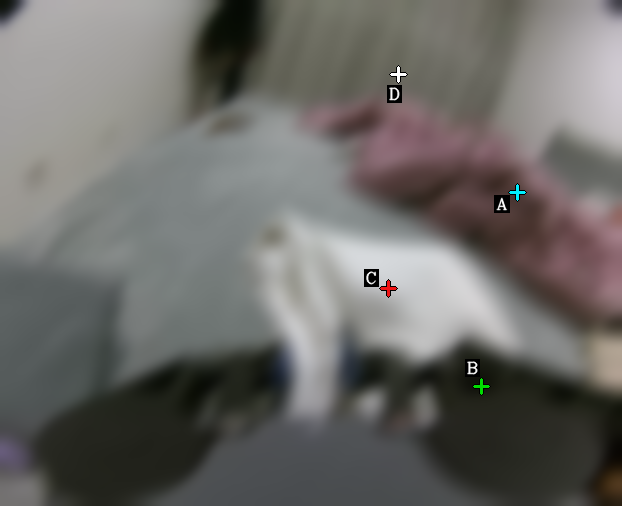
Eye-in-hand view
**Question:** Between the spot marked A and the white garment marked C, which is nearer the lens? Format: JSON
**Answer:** {"estimate": "white garment marked C"}

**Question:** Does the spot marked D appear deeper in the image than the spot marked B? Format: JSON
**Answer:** {"estimate": true}

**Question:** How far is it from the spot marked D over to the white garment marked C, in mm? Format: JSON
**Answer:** {"estimate_mm": 2611}

